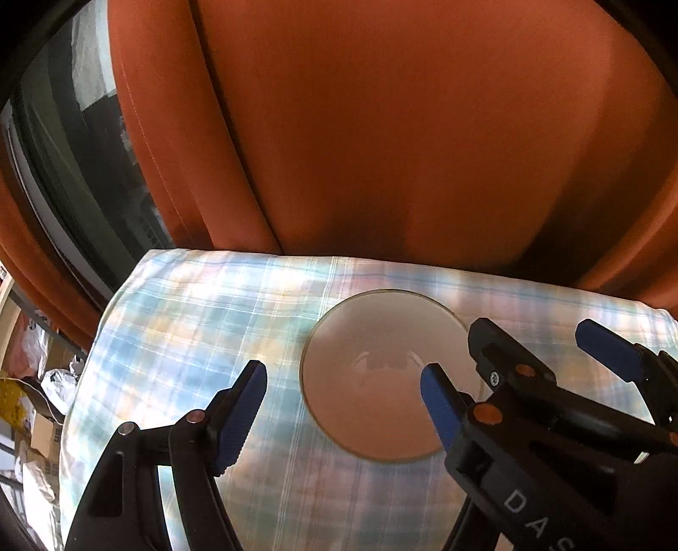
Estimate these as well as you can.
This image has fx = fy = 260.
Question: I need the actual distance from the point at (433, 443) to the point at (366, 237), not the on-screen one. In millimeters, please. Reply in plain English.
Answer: Straight line: 230 mm.

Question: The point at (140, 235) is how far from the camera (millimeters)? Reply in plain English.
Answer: Estimated at 1032 mm.

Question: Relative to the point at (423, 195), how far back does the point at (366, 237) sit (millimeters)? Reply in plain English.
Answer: That's about 63 mm.

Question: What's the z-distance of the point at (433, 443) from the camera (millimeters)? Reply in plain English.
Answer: 137 mm from the camera.

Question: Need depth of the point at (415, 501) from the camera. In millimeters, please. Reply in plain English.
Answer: Approximately 163 mm.

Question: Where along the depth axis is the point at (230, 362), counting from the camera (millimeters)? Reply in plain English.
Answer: Around 239 mm.

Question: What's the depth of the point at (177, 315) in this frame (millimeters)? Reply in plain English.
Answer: I'd estimate 270 mm.

